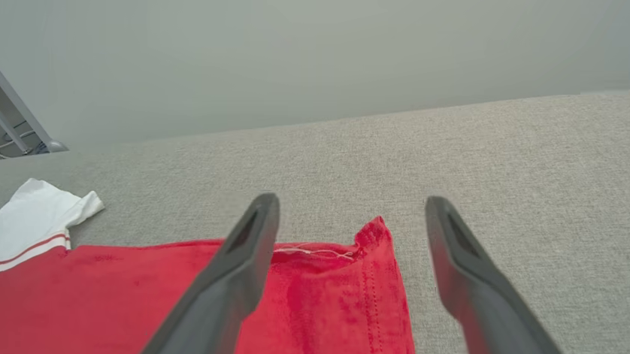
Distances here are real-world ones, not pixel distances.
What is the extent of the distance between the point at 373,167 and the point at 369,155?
2.2 centimetres

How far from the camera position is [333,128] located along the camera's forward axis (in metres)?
0.41

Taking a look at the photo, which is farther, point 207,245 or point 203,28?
point 203,28

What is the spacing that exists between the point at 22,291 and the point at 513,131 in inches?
16.84

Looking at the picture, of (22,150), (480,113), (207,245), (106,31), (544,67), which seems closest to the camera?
(207,245)

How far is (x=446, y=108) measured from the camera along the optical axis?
0.41 meters

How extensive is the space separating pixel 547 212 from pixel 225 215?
0.24 meters

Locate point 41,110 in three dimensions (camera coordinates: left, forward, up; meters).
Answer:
(0.556, 0.771, 0.135)

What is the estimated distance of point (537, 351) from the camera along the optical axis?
0.06 meters

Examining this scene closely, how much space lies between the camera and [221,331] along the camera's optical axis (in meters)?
0.07

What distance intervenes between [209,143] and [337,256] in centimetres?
25.4

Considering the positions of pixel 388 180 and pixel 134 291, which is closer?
pixel 134 291

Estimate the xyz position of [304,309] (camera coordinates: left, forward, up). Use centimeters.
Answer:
(0.6, 21.5, -7.6)

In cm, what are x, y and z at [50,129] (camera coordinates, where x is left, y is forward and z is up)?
(56.0, 80.4, 10.1)

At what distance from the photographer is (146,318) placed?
243 millimetres

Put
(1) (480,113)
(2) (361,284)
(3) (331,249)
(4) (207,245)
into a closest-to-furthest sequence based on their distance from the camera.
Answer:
(2) (361,284) < (3) (331,249) < (4) (207,245) < (1) (480,113)

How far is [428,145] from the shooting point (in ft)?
1.11

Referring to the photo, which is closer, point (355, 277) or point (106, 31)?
point (355, 277)

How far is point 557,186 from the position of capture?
0.27m

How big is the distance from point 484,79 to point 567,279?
45.5cm

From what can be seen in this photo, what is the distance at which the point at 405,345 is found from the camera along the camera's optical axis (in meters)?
0.20

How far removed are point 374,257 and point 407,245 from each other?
5.0 centimetres

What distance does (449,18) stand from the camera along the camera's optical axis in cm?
53.1
